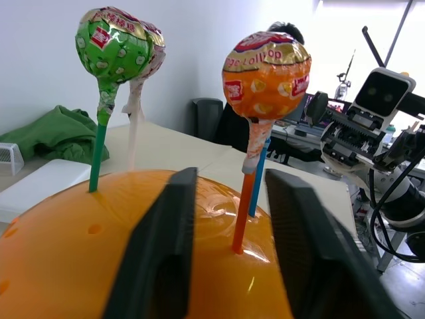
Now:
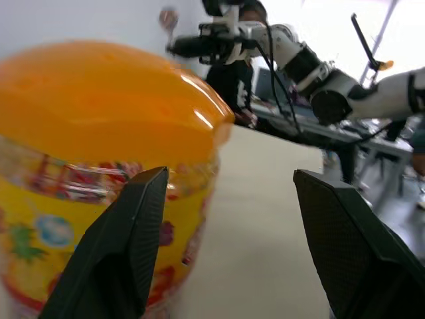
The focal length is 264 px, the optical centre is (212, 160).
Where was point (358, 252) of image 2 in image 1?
on the gripper
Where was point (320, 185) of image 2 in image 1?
on the gripper
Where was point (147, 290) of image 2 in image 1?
on the gripper
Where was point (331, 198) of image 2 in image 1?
on the gripper
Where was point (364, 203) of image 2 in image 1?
on the gripper
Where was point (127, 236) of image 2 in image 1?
on the gripper
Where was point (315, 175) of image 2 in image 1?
on the gripper
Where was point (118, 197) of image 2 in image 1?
on the gripper
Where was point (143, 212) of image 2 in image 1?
on the gripper
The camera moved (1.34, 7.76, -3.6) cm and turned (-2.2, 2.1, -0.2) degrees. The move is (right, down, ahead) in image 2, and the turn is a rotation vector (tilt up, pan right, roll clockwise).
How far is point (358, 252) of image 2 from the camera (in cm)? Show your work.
Match in image 1: it moves with the camera, so can't triangulate
Estimated depth ≈ 6.2 cm
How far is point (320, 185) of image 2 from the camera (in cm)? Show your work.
Match in image 1: it moves with the camera, so can't triangulate
Estimated depth ≈ 8.3 cm
